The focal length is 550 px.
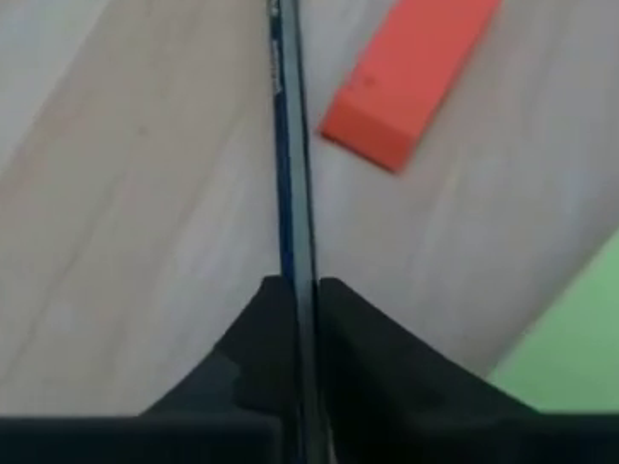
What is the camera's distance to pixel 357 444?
3.08 inches

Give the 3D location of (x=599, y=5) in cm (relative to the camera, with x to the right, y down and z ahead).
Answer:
(6.2, -4.8, 12.1)

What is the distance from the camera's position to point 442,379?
0.069 meters

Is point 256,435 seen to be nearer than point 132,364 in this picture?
Yes

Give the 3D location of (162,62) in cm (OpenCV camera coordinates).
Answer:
(-3.3, -3.8, 11.9)

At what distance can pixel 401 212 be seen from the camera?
11.0 cm

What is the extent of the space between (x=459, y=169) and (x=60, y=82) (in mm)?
90

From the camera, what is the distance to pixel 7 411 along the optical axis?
10.3cm

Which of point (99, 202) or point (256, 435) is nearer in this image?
point (256, 435)

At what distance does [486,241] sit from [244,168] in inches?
1.91

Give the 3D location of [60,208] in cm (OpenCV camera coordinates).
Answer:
(-5.3, -0.5, 11.2)

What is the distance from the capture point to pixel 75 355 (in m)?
0.105

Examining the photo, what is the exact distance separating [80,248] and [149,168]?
2.2cm

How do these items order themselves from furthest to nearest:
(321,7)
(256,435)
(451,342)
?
(321,7)
(451,342)
(256,435)

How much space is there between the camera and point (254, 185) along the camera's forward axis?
110 mm

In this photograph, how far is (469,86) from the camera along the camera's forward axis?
11.8 centimetres

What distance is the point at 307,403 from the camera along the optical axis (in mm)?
98

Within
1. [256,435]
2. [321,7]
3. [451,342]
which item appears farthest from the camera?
[321,7]

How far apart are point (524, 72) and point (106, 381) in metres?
0.105

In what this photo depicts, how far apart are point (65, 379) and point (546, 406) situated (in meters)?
0.086

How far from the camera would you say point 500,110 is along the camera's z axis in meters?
0.116

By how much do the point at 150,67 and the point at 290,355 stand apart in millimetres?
76

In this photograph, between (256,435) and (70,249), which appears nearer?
(256,435)
